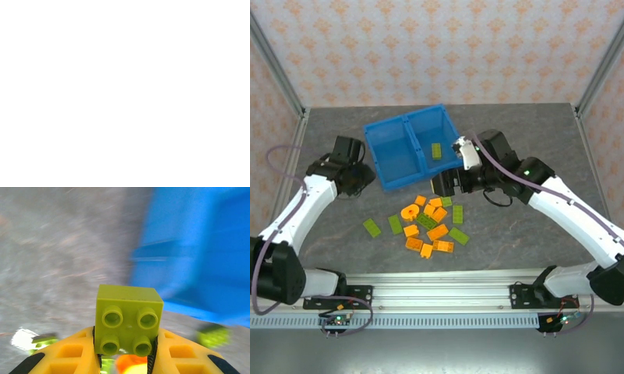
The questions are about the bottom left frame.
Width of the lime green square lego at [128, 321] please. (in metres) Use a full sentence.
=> The lime green square lego at [128, 321] is roughly 0.032 m across.
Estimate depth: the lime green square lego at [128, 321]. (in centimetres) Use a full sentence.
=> The depth of the lime green square lego at [128, 321] is 7.7 cm.
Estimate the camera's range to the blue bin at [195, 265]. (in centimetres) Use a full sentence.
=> The blue bin at [195, 265] is at a depth of 27.9 cm.
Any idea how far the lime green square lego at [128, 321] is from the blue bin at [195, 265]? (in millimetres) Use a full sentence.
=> The 3D distance between the lime green square lego at [128, 321] and the blue bin at [195, 265] comes to 245 mm.
